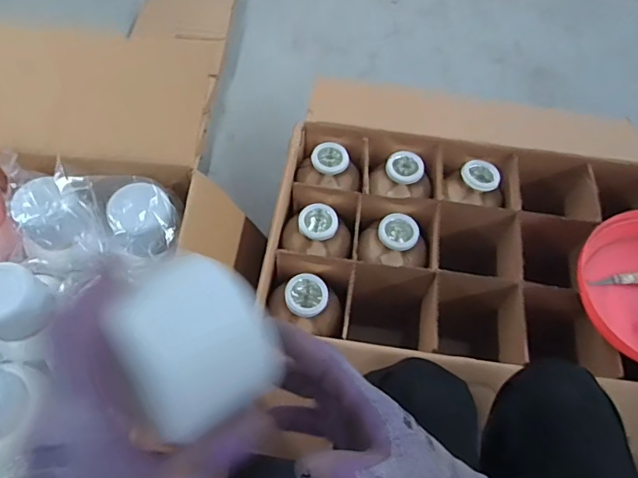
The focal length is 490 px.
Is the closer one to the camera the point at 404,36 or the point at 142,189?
the point at 142,189

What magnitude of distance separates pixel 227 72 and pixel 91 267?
26.49 inches

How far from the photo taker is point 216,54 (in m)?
1.168

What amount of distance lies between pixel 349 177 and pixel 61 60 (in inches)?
17.74

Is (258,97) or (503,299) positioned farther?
(258,97)

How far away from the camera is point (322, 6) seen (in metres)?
1.352

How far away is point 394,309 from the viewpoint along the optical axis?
2.665ft

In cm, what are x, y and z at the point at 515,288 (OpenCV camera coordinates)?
(26.9, 6.9, 68.3)

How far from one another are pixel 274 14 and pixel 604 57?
0.876 m

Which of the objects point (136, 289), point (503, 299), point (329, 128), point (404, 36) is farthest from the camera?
point (404, 36)

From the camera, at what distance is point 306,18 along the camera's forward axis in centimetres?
132.2

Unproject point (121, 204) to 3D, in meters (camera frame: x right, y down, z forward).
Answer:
(-0.257, -0.044, 0.628)

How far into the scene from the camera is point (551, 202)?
0.851 metres

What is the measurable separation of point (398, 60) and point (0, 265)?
3.382 feet

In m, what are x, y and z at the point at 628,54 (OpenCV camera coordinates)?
(0.808, -0.482, 1.329)

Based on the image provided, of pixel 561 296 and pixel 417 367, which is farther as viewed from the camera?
pixel 561 296

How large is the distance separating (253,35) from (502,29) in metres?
0.675

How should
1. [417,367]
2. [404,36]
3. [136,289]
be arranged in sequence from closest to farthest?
[136,289] → [417,367] → [404,36]

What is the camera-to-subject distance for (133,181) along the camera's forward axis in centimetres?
66.9

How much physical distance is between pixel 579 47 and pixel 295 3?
0.763 metres

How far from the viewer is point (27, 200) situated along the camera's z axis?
2.083 feet

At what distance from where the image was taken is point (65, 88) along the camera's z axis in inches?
26.66

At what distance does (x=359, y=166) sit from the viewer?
81.5cm
